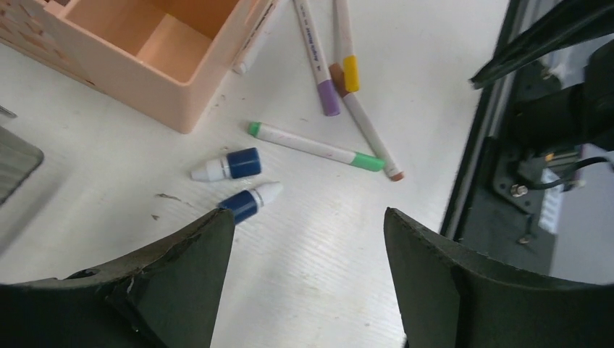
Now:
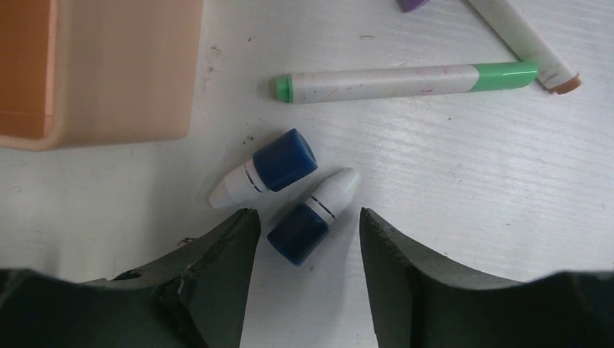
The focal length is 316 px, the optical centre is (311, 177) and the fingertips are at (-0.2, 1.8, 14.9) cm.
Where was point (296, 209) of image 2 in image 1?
[243, 192]
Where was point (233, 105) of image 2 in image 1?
[222, 127]
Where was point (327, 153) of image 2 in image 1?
[268, 169]
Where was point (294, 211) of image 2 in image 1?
[241, 193]
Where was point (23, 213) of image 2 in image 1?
[60, 141]
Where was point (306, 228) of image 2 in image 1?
[246, 204]
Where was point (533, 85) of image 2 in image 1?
[382, 172]
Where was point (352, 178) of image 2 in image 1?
[279, 188]
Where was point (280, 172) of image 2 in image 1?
[241, 166]
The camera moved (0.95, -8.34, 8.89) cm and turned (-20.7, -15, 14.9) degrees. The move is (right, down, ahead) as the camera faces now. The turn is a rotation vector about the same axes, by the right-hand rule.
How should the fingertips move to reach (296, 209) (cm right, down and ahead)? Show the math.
Match in image 1: (243, 192)
Lens distortion: small
Without the rotation = (243, 192) rotated by (20.7, 15, -14.9) degrees = (317, 83)
Shift in y = 83 − 209 = -126 px
Pixels from centre = 83 − 177 = -94 px
Depth = (focal length × move down − pixels from centre × move ahead) ÷ shift = (316 × (-8.34) − (-94) × 8.89) ÷ (-126) = (-2635.44 − (-835.66)) ÷ (-126) = -1799.78 ÷ (-126) = 14.3 cm
Right of the camera = (x − centre x) × depth ÷ focal length = (296 − 311) × 14.3 ÷ 316 = -0.7 cm
Down from the camera = (y − centre y) × depth ÷ focal length = (209 − 177) × 14.3 ÷ 316 = 1.4 cm
From the fingertips = (right, down, depth) − fingertips = (-0.7, 1.4, 14.3) − (-0.2, 1.8, 14.9) = (-0.5, -0.4, -0.6) cm
Between the fingers? yes
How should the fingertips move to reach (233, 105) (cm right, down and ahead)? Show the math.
Match in image 1: (222, 127)
Lens distortion: small
Without the rotation = (222, 127) rotated by (20.7, 15, -14.9) degrees = (276, 20)
Shift in y = 20 − 105 = -85 px
Pixels from centre = 20 − 177 = -157 px
Depth = (focal length × move down − pixels from centre × move ahead) ÷ shift = (316 × (-8.34) − (-157) × 8.89) ÷ (-85) = (-2635.44 − (-1395.73)) ÷ (-85) = -1239.71 ÷ (-85) = 14.6 cm
Right of the camera = (x − centre x) × depth ÷ focal length = (233 − 311) × 14.6 ÷ 316 = -3.6 cm
Down from the camera = (y − centre y) × depth ÷ focal length = (105 − 177) × 14.6 ÷ 316 = -3.3 cm
From the fingertips = (right, down, depth) − fingertips = (-3.6, -3.3, 14.6) − (-0.2, 1.8, 14.9) = (-3.4, -5.1, -0.3) cm
Between the fingers? no
